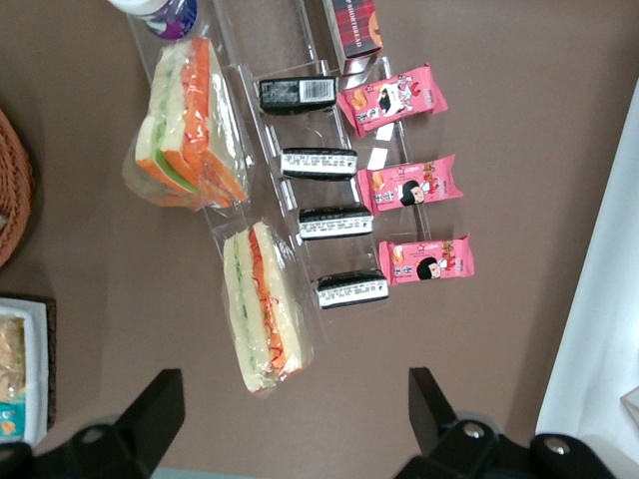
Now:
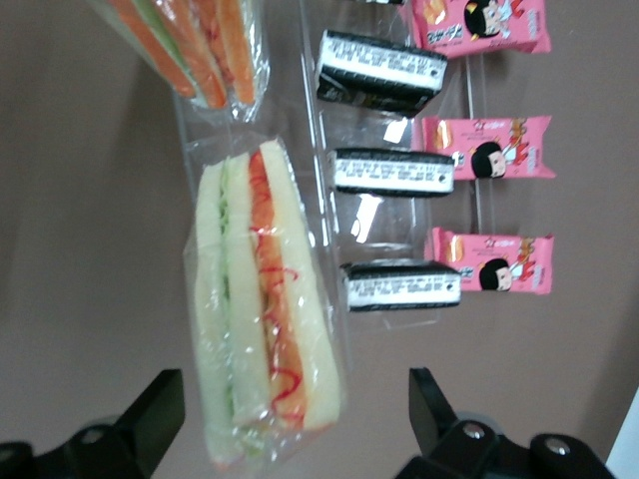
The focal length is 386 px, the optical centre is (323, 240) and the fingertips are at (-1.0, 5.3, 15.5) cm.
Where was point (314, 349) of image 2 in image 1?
[288, 336]
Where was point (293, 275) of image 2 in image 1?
[276, 301]
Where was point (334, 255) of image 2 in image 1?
[307, 278]
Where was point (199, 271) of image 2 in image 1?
[230, 304]
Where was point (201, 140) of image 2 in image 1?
[220, 226]
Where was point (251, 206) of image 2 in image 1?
[251, 264]
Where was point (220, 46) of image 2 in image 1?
[223, 186]
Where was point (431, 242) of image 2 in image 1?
[382, 252]
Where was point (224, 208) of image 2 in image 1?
[238, 266]
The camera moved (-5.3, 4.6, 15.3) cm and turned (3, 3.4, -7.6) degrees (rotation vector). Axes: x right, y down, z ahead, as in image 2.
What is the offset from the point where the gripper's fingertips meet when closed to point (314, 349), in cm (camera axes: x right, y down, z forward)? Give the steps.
Same point in image 1: (288, 336)
Lens distortion: small
Without the rotation = (288, 336) rotated by (-3, -3.4, 7.6) degrees = (250, 351)
Shift in x = 250 - 314 = -64 px
Pixels from centre = 250 - 323 = -73 px
Depth = (focal length * move right - pixels from centre * move ahead) / shift = (386 * (-5.3) - (-73) * 15.3) / (-64) = (-2045.8 - (-1116.9)) / (-64) = -928.9 / (-64) = 14.5 cm
Right of the camera = (x - centre x) * depth / focal length = (314 - 323) * 14.5 / 386 = -0.3 cm
Down from the camera = (y - centre y) * depth / focal length = (349 - 240) * 14.5 / 386 = 4.1 cm
Offset = (right, down, depth) - fingertips = (-0.3, 4.1, 14.5) - (-1.0, 5.3, 15.5) = (0.7, -1.2, -1.0) cm
Between the fingers? maybe
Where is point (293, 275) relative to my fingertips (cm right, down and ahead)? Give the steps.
Same point in image 1: (276, 301)
Lens distortion: small
Without the rotation = (276, 301) rotated by (-3, -3.4, 7.6) degrees = (243, 314)
Shift in x = 243 - 293 = -50 px
Pixels from centre = 243 - 323 = -80 px
Depth = (focal length * move right - pixels from centre * move ahead) / shift = (386 * (-5.3) - (-80) * 15.3) / (-50) = (-2045.8 - (-1224)) / (-50) = -821.8 / (-50) = 16.4 cm
Right of the camera = (x - centre x) * depth / focal length = (293 - 323) * 16.4 / 386 = -1.3 cm
Down from the camera = (y - centre y) * depth / focal length = (275 - 240) * 16.4 / 386 = 1.5 cm
Offset = (right, down, depth) - fingertips = (-1.3, 1.5, 16.4) - (-1.0, 5.3, 15.5) = (-0.3, -3.8, 0.9) cm
Between the fingers? no
